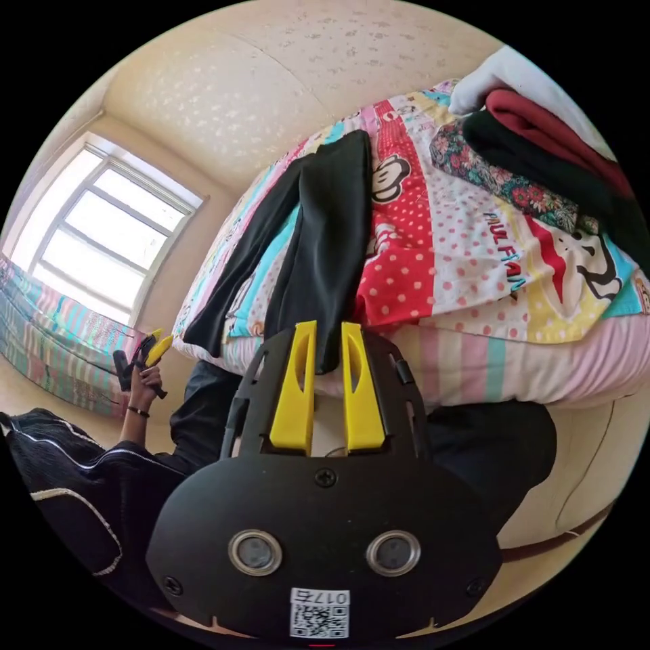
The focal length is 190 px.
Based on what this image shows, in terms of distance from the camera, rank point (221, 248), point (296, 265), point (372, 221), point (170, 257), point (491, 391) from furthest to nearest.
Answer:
1. point (170, 257)
2. point (221, 248)
3. point (296, 265)
4. point (372, 221)
5. point (491, 391)

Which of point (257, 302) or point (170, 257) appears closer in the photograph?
point (257, 302)

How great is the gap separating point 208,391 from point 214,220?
5.329ft

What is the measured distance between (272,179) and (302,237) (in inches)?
36.42

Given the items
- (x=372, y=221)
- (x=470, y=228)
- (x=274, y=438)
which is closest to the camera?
(x=274, y=438)

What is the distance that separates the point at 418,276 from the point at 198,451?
1.747ft

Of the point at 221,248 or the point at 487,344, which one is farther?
the point at 221,248

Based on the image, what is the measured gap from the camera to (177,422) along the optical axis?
14.44 inches

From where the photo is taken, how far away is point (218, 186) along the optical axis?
1.343m

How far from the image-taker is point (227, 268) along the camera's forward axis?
55.6 cm

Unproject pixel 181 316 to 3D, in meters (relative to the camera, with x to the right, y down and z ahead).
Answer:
(-0.723, -0.080, 0.794)

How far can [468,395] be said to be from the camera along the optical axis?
13.5cm

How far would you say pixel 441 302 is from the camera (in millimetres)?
145

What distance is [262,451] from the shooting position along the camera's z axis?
0.056 metres

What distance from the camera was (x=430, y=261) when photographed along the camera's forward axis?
0.164m

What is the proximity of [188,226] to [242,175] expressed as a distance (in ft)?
2.200

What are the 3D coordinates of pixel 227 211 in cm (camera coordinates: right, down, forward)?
(-92.8, -114.4, 145.1)

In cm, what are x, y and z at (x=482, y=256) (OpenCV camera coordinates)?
(14.8, -7.2, 13.4)

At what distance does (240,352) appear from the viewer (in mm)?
332

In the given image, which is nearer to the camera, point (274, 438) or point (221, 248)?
point (274, 438)

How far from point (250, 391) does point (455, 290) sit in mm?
172

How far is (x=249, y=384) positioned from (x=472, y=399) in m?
0.179

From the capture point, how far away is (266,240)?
0.442m
